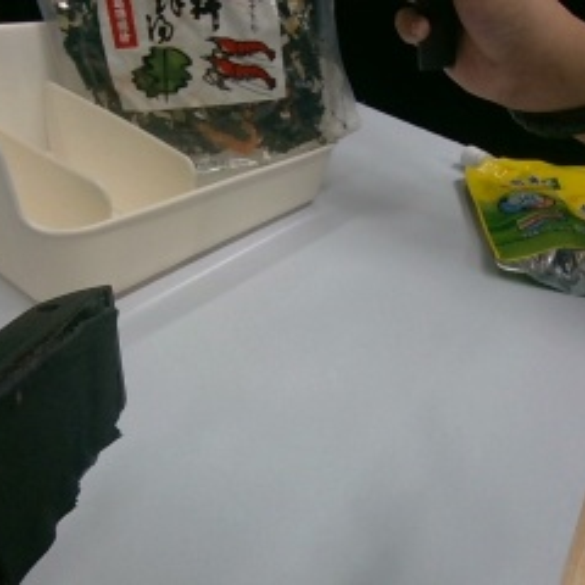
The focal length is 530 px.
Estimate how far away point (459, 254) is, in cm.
37.0
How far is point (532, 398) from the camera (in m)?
0.267
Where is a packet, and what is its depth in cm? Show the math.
Location: (218, 71)
Opposite edges: (67, 86), (349, 86)
Span in the image = 349 - 67 = 282 px
Real span ≈ 17.6 cm
Depth = focal length * real span / span in the image = 530 * 17.6 / 282 = 33.1 cm
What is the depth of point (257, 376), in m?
0.242
